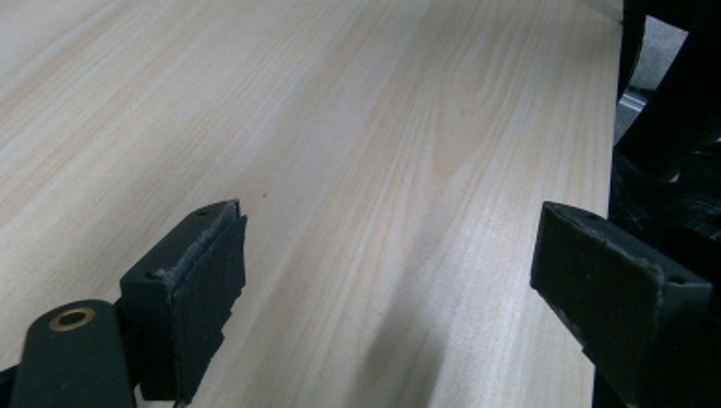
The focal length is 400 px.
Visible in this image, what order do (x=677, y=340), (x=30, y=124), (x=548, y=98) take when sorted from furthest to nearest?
(x=548, y=98) → (x=30, y=124) → (x=677, y=340)

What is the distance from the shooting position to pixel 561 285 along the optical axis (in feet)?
0.288

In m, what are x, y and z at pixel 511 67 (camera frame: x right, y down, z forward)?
(0.075, -0.068, 0.198)

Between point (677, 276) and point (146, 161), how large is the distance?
14.9 centimetres

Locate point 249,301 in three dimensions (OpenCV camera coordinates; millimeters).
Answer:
(-34, 30, 124)

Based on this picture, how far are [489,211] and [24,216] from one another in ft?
0.522

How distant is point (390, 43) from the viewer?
0.190 m

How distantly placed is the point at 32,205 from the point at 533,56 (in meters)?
0.223

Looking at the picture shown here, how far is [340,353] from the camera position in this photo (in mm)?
122

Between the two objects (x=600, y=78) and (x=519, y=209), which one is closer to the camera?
(x=519, y=209)

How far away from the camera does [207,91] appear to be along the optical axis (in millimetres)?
158

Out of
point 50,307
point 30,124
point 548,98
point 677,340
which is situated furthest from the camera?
point 548,98

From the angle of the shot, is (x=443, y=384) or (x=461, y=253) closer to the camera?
(x=443, y=384)

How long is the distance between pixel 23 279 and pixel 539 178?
0.607ft

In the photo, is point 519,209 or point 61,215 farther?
point 519,209

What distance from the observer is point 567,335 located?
139 mm

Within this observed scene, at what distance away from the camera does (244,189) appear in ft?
0.464

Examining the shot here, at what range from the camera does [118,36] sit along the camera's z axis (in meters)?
0.162

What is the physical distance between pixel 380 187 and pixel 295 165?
3.3cm

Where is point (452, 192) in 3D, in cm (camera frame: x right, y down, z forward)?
(3.6, -0.4, 15.7)

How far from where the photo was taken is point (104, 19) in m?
0.165

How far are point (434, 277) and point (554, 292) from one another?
53 mm

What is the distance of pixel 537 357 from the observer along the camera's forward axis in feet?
0.438
